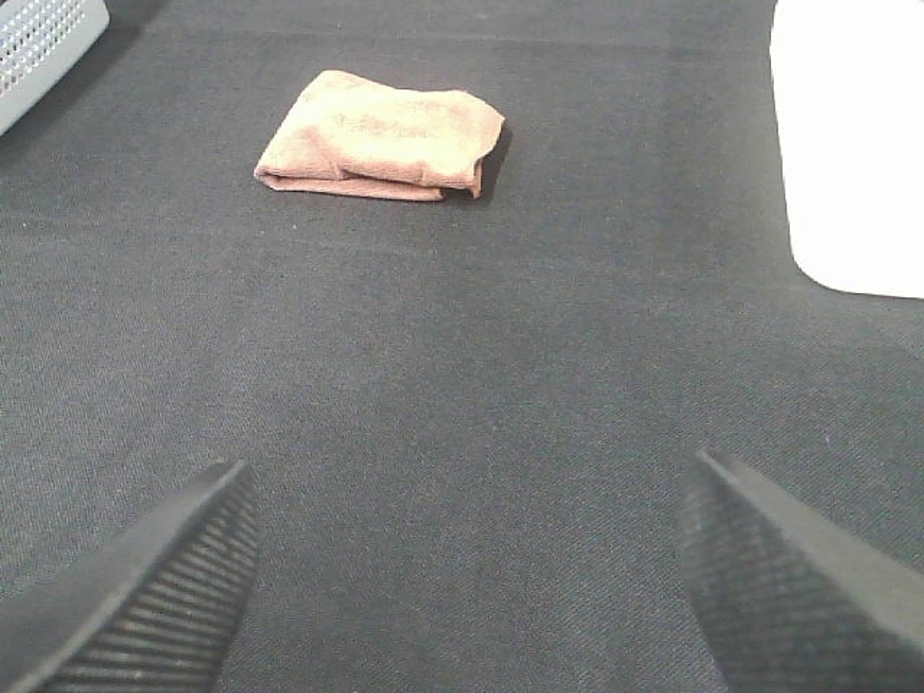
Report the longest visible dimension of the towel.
169 mm.

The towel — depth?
549 mm.

